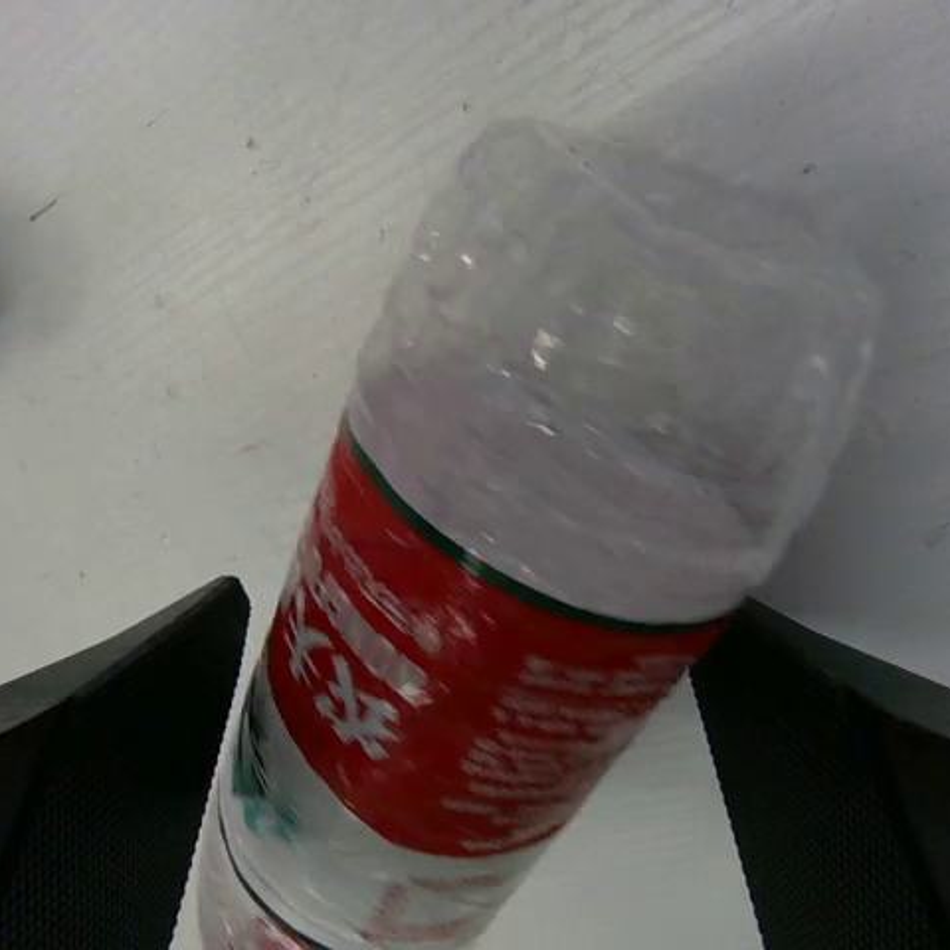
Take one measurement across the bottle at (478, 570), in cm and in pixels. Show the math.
True size ≈ 5.5 cm
Edge pixels: (315, 501), (691, 660)
Apparent size = √((691 − 315)² + (660 − 501)²) = 408 px
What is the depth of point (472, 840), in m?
0.11
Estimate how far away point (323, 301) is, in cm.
14.7
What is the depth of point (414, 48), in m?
0.12
